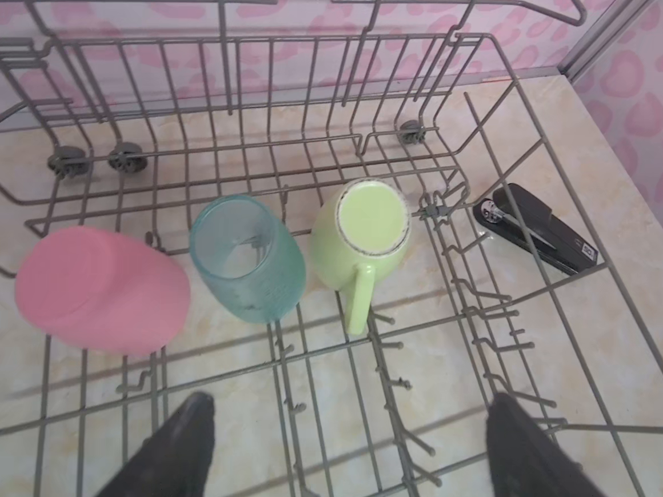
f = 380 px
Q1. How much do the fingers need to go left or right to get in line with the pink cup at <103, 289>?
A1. Left by 14.6 centimeters.

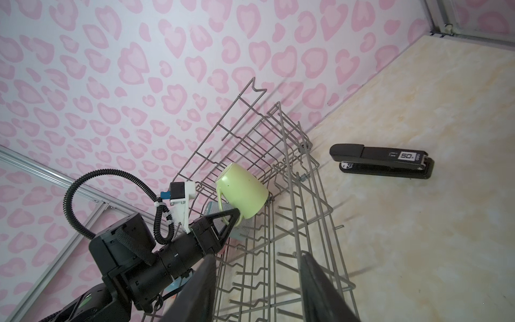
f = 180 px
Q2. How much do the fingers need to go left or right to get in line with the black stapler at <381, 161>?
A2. Right by 21.0 centimeters.

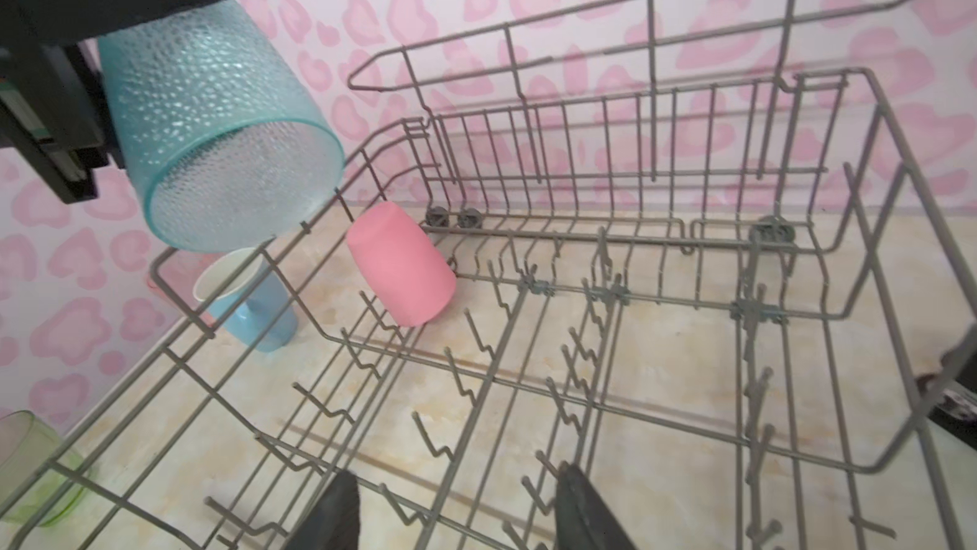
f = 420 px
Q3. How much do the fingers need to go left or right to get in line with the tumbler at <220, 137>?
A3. Left by 8.0 centimeters.

